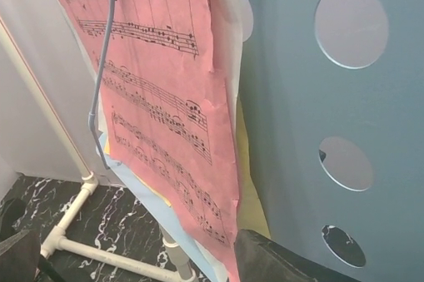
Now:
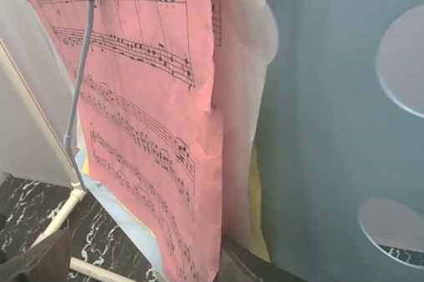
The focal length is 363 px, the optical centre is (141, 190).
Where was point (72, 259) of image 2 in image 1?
[86, 247]
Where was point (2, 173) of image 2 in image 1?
[15, 173]
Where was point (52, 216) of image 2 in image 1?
[64, 210]
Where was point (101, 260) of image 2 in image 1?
[113, 247]
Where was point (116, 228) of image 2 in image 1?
[126, 217]
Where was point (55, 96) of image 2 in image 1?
[65, 94]
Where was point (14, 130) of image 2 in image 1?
[26, 128]
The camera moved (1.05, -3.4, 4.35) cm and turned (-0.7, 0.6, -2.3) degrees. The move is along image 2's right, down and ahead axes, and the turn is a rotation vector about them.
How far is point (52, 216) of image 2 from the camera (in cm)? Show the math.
Same point in image 1: (64, 210)
Lens distortion: small
With the camera's turn undone = (64, 210) rotated by (0.7, -0.6, 2.3) degrees = (59, 202)
Shift in y = 202 - 216 = -14 px
Pixels from centre = 202 - 190 = 12 px
Depth = (focal length * move down - pixels from centre * move ahead) / shift = (363 * (-3.4) - 12 * 4.35) / (-14) = (-1234.2 - 52.2) / (-14) = -1286.4 / (-14) = 91.9 cm
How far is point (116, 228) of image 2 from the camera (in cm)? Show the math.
Same point in image 1: (126, 217)
Lens distortion: small
With the camera's turn undone = (126, 217) rotated by (0.7, -0.6, 2.3) degrees = (121, 212)
Shift in y = 212 - 228 = -16 px
Pixels from centre = 212 - 190 = 22 px
Depth = (focal length * move down - pixels from centre * move ahead) / shift = (363 * (-3.4) - 22 * 4.35) / (-16) = (-1234.2 - 95.7) / (-16) = -1329.9 / (-16) = 83.1 cm
